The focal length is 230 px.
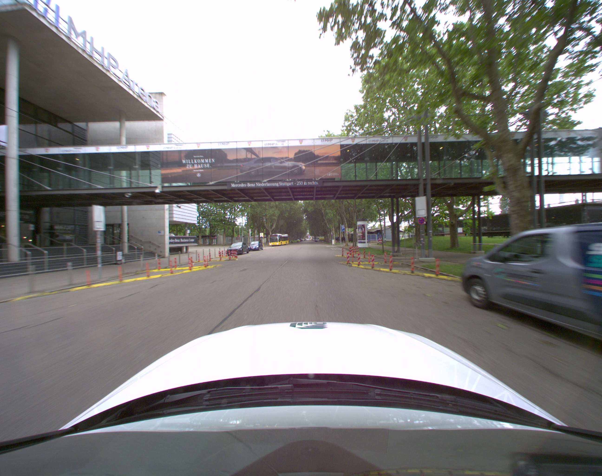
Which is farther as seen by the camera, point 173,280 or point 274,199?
point 274,199

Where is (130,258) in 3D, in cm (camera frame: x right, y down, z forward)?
(-1581, 194, 2037)

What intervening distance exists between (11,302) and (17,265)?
339 inches

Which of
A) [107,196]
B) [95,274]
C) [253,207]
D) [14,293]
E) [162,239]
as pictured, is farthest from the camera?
[253,207]

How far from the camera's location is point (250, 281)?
830cm

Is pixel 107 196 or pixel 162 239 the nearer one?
pixel 107 196

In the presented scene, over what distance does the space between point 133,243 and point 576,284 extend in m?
30.3

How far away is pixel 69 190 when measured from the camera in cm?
1444

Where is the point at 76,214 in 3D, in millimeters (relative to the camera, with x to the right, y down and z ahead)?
(-23954, -2314, 23586)

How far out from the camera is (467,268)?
538 centimetres

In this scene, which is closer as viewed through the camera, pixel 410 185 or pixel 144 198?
pixel 410 185

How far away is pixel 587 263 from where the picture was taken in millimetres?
3116

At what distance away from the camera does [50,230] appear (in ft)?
80.1

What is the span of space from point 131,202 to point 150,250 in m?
6.87

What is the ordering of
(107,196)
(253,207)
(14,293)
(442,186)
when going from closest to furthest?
(14,293) → (442,186) → (107,196) → (253,207)

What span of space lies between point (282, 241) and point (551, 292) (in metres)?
57.3

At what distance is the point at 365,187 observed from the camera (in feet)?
49.9

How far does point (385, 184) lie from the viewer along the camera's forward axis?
15.0 m

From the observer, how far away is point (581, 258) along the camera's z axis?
10.5 feet

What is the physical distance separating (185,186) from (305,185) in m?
7.31

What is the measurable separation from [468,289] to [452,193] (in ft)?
54.3

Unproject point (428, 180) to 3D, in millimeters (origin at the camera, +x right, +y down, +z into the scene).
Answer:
(7573, -3393, 13847)

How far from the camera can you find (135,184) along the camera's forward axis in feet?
49.2
